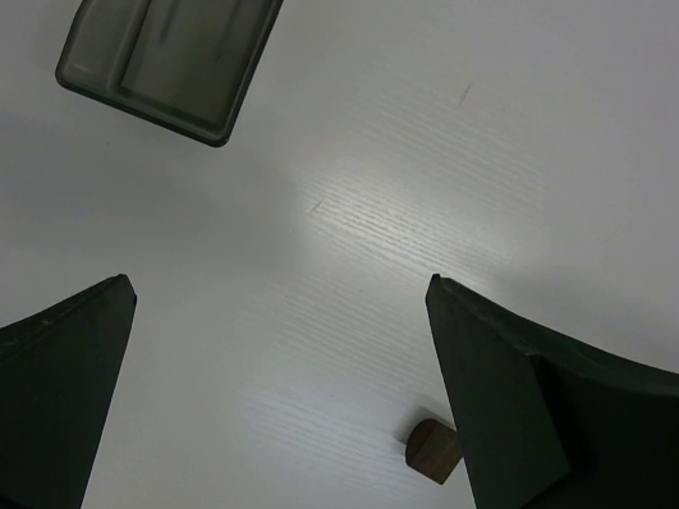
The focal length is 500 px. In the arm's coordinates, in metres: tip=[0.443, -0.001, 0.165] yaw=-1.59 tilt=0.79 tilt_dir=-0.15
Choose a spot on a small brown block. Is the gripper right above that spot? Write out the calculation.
Small brown block: pixel (432, 448)
Spot straight below the gripper: (253, 235)
Error right in the picture ~ 0.112 m
Error up in the picture ~ -0.138 m
Picture right, in the arm's axes = (cos(yaw), sin(yaw)) = (cos(-1.59), sin(-1.59)) = (-0.019, -1.000)
Picture up, in the arm's axes = (-sin(yaw), cos(yaw)) = (1.000, -0.019)
Move = error right * picture right + error up * picture up = 0.112 * (-0.019, -1.000) + (-0.138) * (1.000, -0.019) = (-0.140, -0.109) m
Goal = tip + move = (0.443, -0.001) + (-0.140, -0.109) = (0.303, -0.110) m
Length of the move = sqrt((-0.140)**2 + (-0.109)**2) = 0.177 m
Lined up (within 0.02 m)? 0.177 >= 0.02, so no
